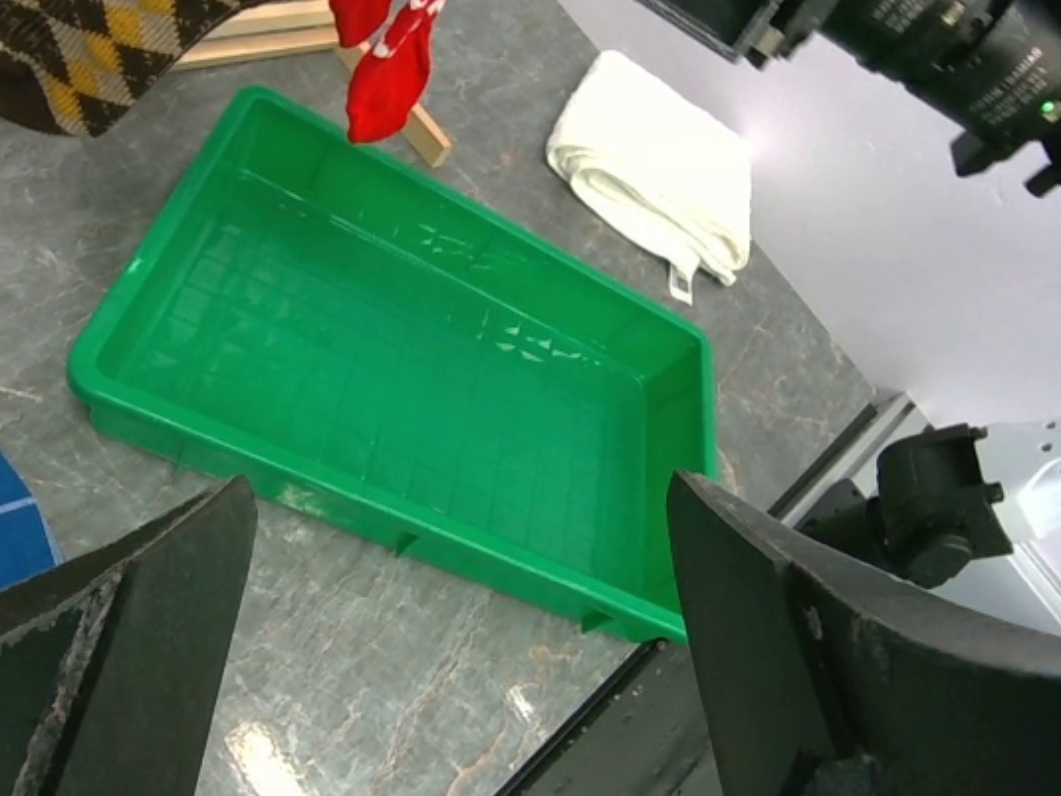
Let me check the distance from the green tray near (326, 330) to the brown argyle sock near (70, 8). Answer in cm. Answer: 25.0
